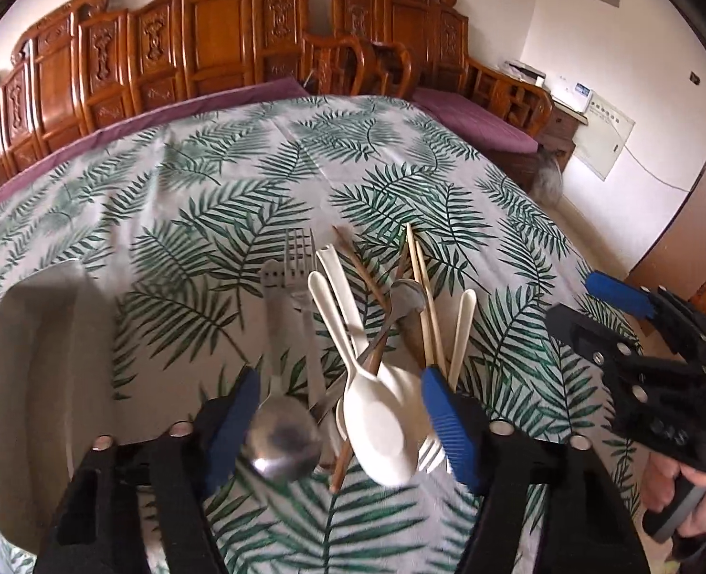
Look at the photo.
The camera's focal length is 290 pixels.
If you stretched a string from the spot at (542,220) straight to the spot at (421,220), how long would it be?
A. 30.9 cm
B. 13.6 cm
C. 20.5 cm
C
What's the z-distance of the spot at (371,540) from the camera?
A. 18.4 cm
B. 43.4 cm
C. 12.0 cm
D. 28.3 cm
C
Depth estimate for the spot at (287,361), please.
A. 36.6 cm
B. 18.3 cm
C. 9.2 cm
B
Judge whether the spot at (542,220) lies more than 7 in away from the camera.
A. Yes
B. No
A
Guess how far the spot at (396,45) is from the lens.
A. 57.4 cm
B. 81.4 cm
A
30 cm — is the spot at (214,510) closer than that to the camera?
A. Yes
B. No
A
